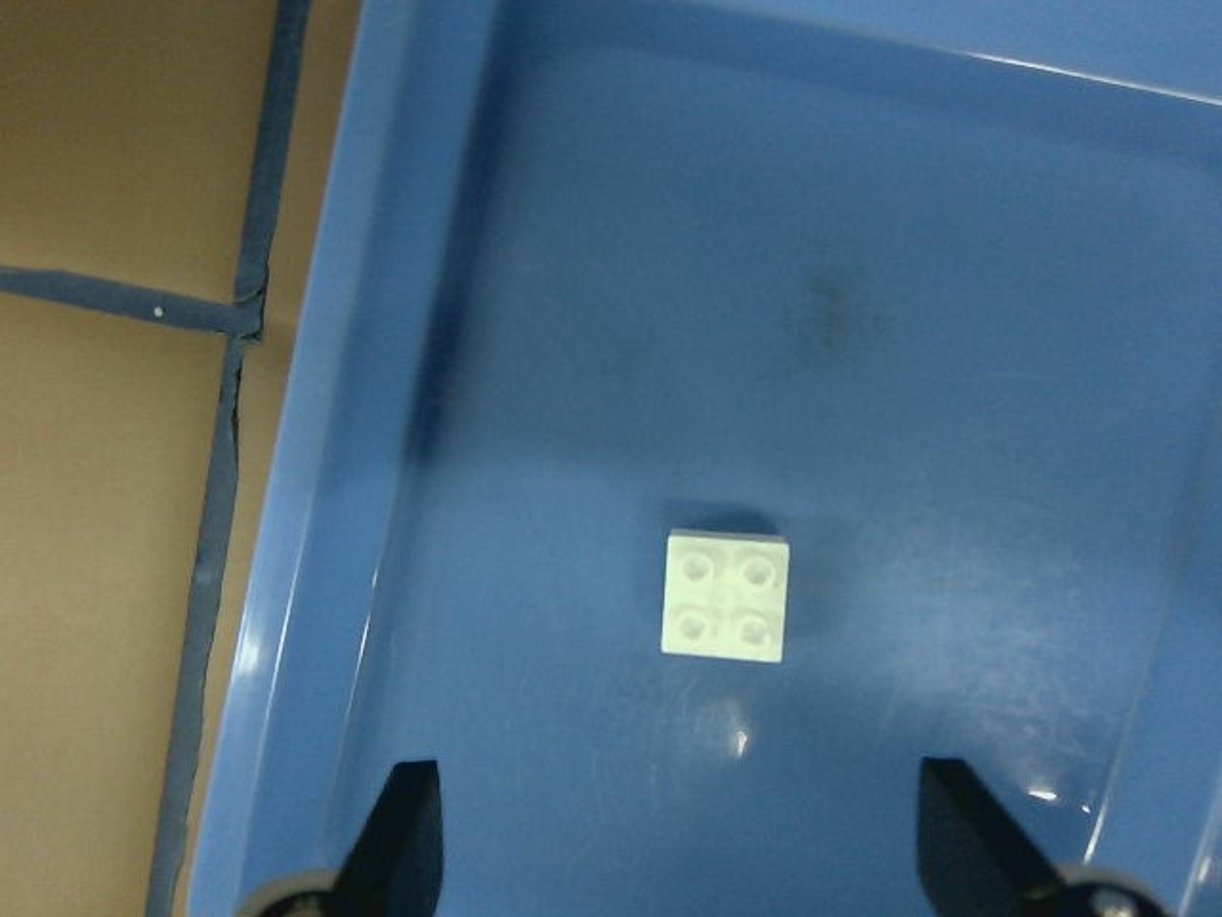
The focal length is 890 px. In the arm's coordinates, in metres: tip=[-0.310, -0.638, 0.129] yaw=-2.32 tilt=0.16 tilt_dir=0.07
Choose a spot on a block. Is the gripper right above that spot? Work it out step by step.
Block: at (722, 602)
Spot straight below the gripper: (700, 660)
Gap right in the picture: about 0.007 m
Gap up in the picture: about 0.016 m
Picture right, in the arm's axes = (cos(yaw), sin(yaw)) = (cos(-2.32), sin(-2.32)) = (-0.681, -0.732)
Picture up, in the arm's axes = (-sin(yaw), cos(yaw)) = (0.732, -0.681)
Move = gap right * picture right + gap up * picture up = 0.007 * (-0.681, -0.732) + 0.016 * (0.732, -0.681) = (0.007, -0.016) m
Target = tip + move = (-0.310, -0.638) + (0.007, -0.016) = (-0.303, -0.654) m
Length of the move = sqrt(0.007^2 + (-0.016)^2) = 0.017 m
Lined up (within 0.02 m)? 0.017 < 0.02, so yes
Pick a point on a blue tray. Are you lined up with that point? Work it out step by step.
Blue tray: at (787, 272)
Spot straight below the gripper: (700, 660)
Gap right in the picture: about 0.027 m
Gap up in the picture: about 0.113 m
Picture right, in the arm's axes = (cos(yaw), sin(yaw)) = (cos(-2.32), sin(-2.32)) = (-0.681, -0.732)
Picture up, in the arm's axes = (-sin(yaw), cos(yaw)) = (0.732, -0.681)
Move = gap right * picture right + gap up * picture up = 0.027 * (-0.681, -0.732) + 0.113 * (0.732, -0.681) = (0.064, -0.097) m
Target = tip + move = (-0.310, -0.638) + (0.064, -0.097) = (-0.246, -0.735) m
Length of the move = sqrt(0.064^2 + (-0.097)^2) = 0.116 m
Lined up (within 0.02 m)? 0.116 >= 0.02, so no
